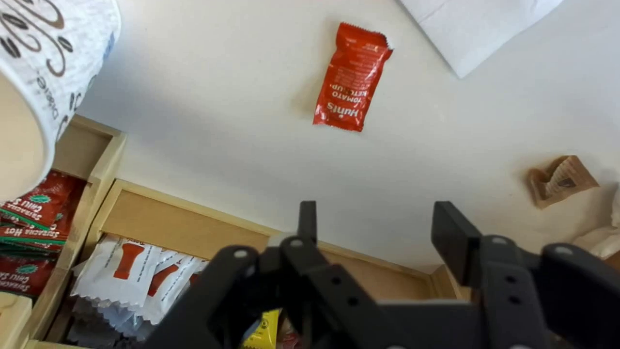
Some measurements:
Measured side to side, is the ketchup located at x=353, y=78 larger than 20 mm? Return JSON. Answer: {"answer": true}
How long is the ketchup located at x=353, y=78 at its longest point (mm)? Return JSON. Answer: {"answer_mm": 64}
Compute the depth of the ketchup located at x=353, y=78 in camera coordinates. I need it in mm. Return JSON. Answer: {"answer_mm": 220}
